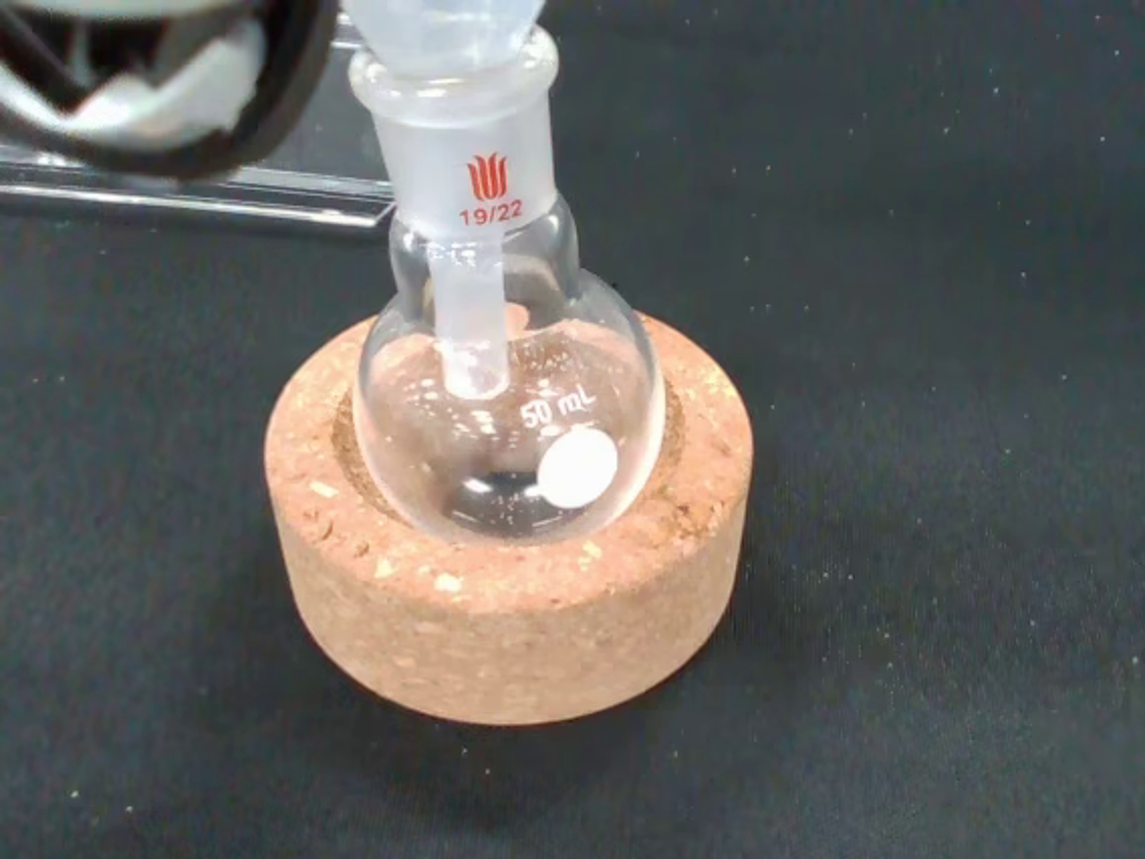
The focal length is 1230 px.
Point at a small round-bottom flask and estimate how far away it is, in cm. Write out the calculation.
Position in the image: (509, 392)
Edge pixels: (463, 79), (527, 541)
Size in pixels = √((527 - 463)² + (541 - 79)²) = 466 px
Actual size ≈ 6.5 cm
Depth = focal length · actual size / size in pixels = 1230 · 6.5 / 466 = 17.2 cm
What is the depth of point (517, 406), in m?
0.18
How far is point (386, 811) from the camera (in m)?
0.18
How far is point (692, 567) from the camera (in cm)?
18.6
